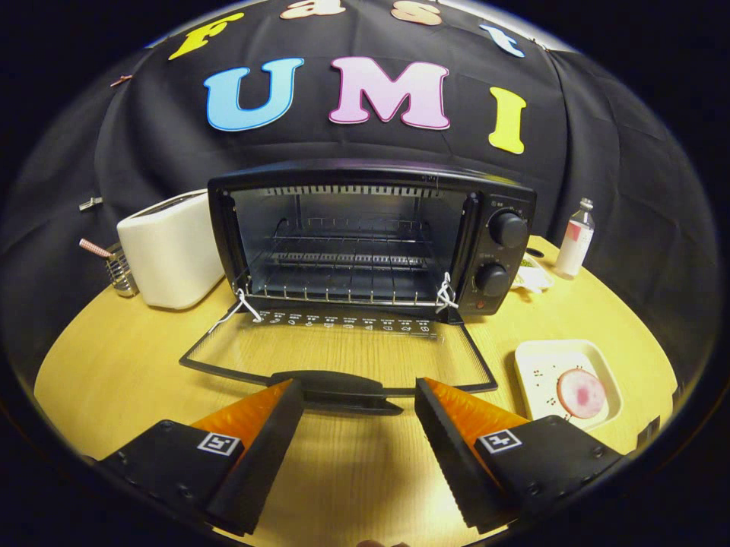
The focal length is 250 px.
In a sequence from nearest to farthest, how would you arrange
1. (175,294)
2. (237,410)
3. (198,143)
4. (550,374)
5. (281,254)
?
(237,410) → (550,374) → (175,294) → (281,254) → (198,143)

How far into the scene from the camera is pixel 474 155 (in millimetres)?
653

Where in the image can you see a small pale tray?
[536, 365]

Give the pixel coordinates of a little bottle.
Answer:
(576, 239)

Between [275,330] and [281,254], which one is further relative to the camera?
[281,254]

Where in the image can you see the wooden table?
[114,365]

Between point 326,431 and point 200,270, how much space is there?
11.49 inches

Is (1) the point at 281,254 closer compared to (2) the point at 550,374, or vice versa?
(2) the point at 550,374

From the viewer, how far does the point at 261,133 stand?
1.817 ft

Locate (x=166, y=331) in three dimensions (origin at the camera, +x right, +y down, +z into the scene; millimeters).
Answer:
(-282, 91, 261)

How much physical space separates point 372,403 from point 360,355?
8.1cm

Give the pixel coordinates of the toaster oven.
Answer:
(371, 239)

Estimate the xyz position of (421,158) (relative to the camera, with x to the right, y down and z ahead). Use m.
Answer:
(0.169, -0.391, 0.650)

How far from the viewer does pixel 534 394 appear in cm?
18.1

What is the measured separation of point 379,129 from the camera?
23.43 inches

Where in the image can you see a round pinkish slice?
(582, 393)

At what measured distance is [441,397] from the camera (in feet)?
0.36

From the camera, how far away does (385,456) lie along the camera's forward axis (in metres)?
0.14

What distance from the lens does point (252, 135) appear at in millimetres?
552

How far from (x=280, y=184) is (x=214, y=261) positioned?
0.726 ft

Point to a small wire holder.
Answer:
[120,273]

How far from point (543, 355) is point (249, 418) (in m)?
0.31

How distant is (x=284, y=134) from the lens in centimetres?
56.8
